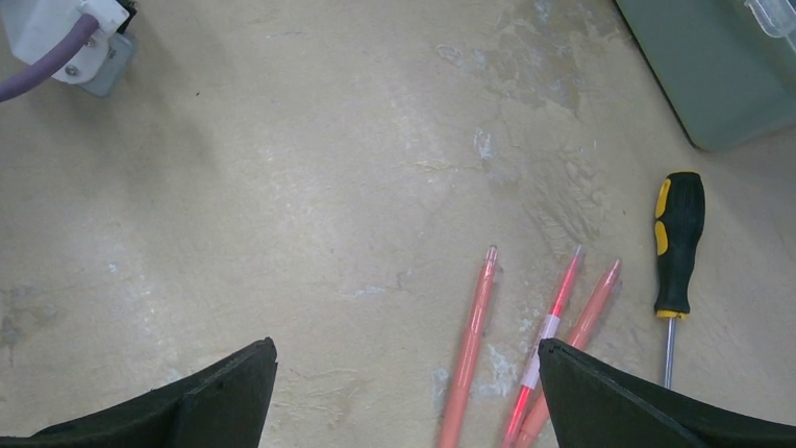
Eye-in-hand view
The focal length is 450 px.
Which is it in the photo: is the screwdriver at <679, 214> up or down from the plastic container at <747, 56>?
=> down
What lateral direction should the gripper take to approach the screwdriver at <679, 214>?
=> right
Looking across the image horizontally, which side of the gripper fingers is the plastic container at <747, 56> on?
=> right
